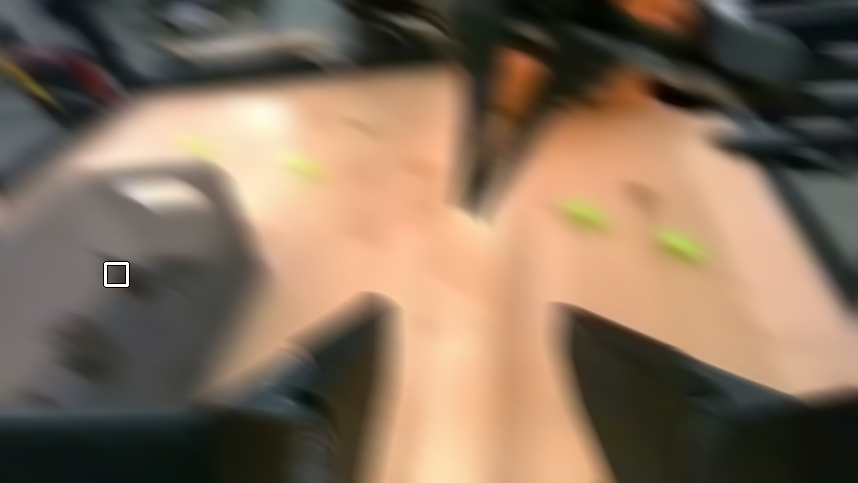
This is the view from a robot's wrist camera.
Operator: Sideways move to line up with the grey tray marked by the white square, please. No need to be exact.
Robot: 10 inches left
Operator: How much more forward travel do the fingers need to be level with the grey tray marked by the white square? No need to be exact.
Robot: about 8 inches
